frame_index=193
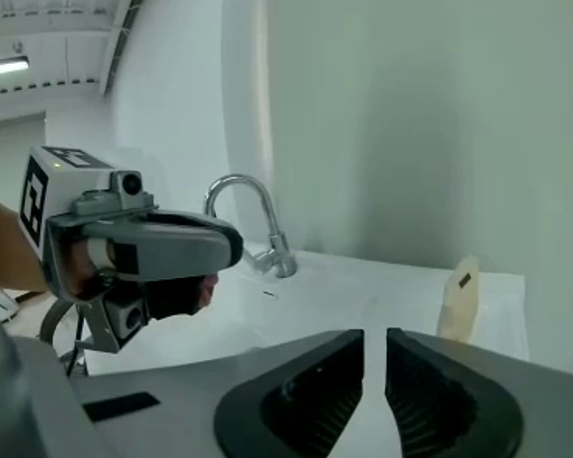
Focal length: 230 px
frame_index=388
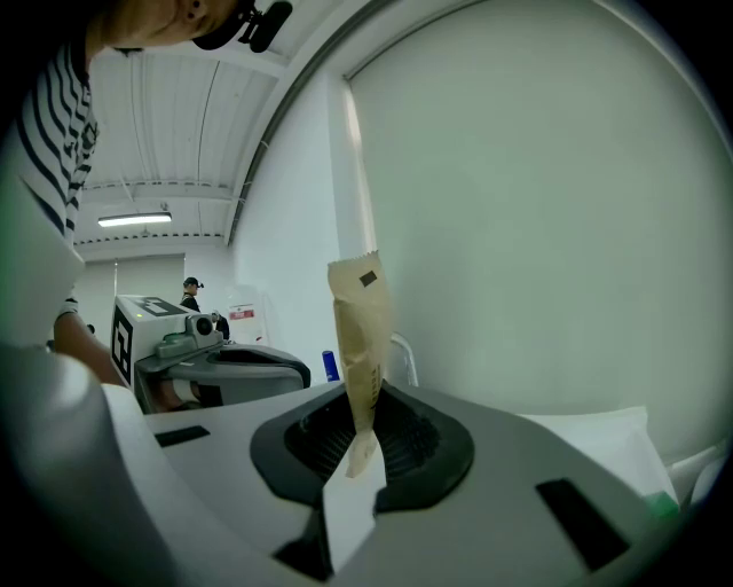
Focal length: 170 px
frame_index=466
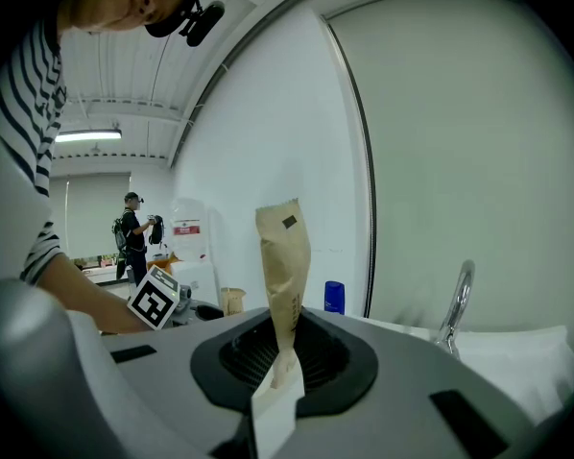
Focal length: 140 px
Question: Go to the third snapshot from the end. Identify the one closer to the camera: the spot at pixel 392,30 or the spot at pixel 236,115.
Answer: the spot at pixel 392,30

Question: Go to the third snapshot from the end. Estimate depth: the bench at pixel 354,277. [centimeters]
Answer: 49.1 centimeters

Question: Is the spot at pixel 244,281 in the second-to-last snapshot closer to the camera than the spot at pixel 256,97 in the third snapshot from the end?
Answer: nope

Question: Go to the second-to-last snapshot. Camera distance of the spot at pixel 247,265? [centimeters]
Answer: 178.0 centimeters

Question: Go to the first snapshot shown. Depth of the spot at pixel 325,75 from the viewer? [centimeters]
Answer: 58.0 centimeters

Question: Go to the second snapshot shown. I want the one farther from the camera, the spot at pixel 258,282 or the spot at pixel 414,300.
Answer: the spot at pixel 258,282

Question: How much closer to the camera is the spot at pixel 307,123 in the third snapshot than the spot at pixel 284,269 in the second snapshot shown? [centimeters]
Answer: 47.5 centimeters

